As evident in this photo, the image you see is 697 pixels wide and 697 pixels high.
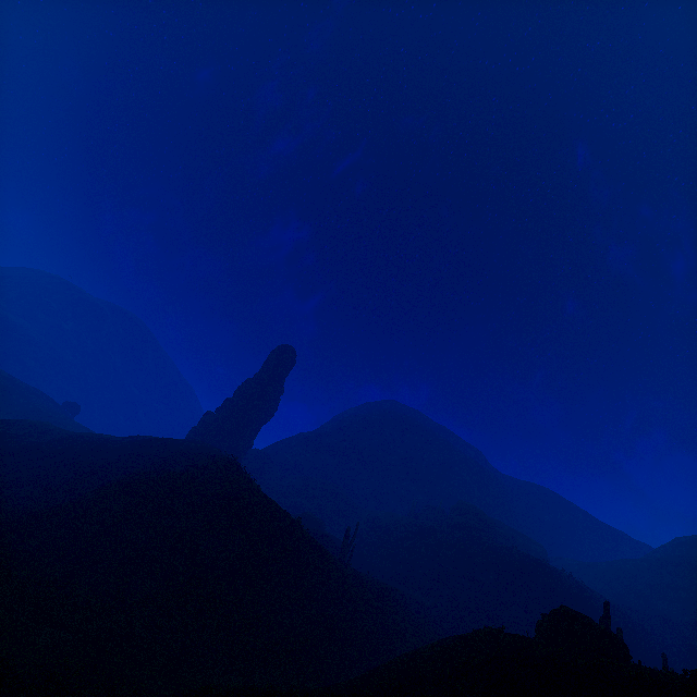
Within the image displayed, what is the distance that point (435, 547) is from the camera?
50.5 meters

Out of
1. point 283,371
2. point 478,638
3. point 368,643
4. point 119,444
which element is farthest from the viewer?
point 283,371

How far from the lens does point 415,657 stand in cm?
1750

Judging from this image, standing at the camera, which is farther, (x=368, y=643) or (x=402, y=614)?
(x=402, y=614)

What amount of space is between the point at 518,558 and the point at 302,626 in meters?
36.6

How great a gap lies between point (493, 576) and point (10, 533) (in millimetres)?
49708

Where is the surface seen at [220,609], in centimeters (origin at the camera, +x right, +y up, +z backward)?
(-822, -1676, -2239)

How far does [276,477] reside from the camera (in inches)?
3098

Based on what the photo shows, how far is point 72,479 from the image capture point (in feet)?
120

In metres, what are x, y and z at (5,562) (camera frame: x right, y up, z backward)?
(-20.36, -12.72, -20.72)

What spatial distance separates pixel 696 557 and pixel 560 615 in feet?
194

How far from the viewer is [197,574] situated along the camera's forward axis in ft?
78.0

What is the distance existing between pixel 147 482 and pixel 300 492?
41.9 m

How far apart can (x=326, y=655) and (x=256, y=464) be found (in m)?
58.8

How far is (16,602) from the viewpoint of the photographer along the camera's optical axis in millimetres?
16859

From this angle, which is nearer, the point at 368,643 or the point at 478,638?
the point at 478,638

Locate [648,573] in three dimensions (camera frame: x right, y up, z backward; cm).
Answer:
(4730, -3545, -5494)

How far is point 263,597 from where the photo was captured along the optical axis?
24.5 m

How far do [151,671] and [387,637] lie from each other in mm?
20327

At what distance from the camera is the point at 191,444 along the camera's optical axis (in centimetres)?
4916

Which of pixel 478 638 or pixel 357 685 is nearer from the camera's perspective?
pixel 357 685

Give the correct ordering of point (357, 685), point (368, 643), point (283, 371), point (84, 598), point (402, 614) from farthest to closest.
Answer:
point (283, 371) > point (402, 614) > point (368, 643) > point (84, 598) > point (357, 685)

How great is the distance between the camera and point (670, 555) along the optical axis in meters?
56.9
